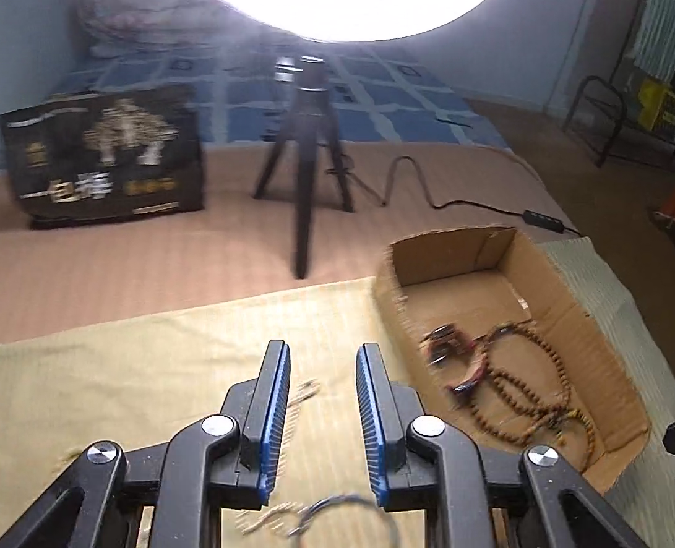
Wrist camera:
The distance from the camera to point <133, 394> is 0.261 m.
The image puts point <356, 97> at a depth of 0.720 m.
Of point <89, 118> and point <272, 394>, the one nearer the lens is point <272, 394>.
